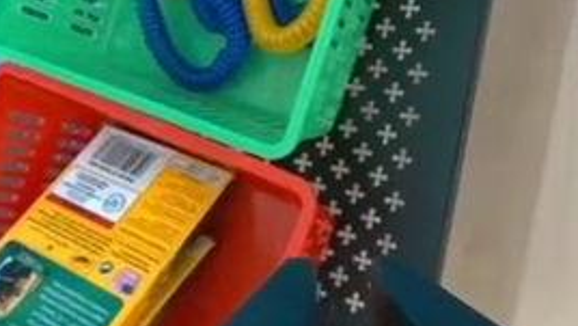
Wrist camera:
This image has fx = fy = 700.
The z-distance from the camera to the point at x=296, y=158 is 27.8 cm.
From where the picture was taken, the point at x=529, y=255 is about 38.1 cm away.
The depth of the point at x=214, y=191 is 27.4 cm.
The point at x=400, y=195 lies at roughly 25.7 cm from the camera.
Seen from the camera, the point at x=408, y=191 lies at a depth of 25.6 cm.
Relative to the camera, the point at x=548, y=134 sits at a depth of 38.3 cm.
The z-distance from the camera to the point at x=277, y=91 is 27.6 cm.
